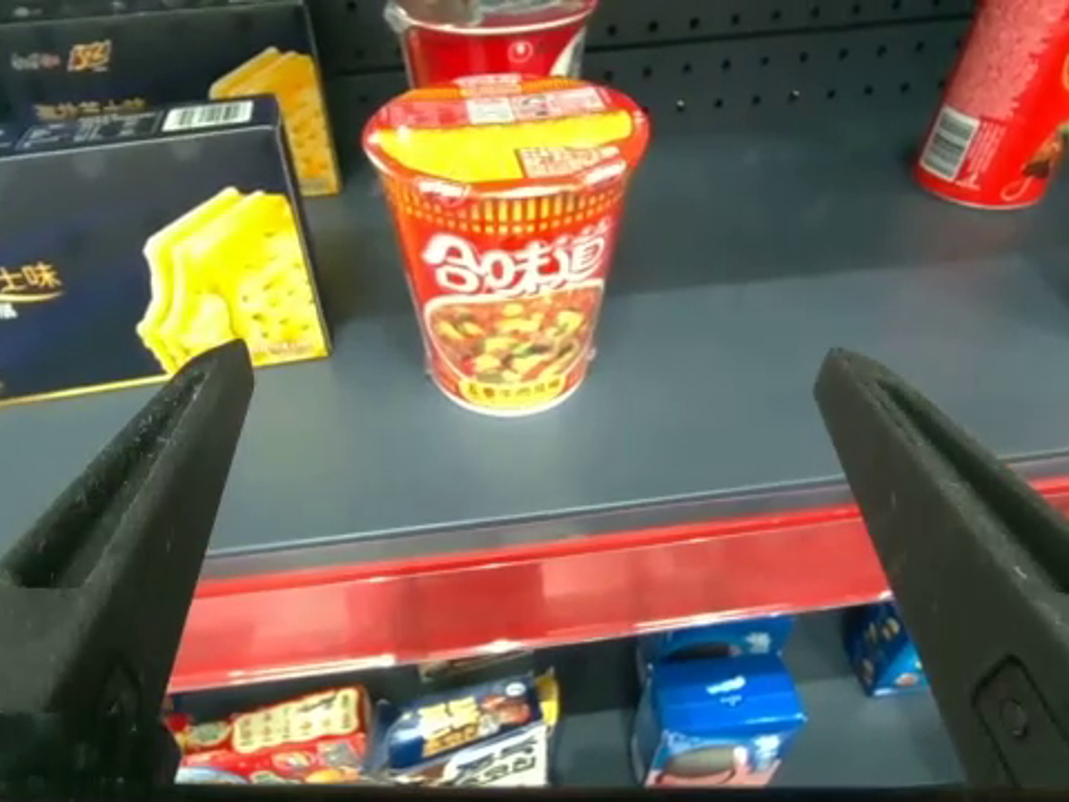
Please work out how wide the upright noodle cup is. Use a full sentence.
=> A gripper closing on the upright noodle cup needs an opening of about 0.075 metres.
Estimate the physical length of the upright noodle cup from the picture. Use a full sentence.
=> The true length of the upright noodle cup, not its pixel size, is 0.122 metres.
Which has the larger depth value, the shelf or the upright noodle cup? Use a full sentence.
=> Of the two, the shelf and the upright noodle cup, the farther is the shelf.
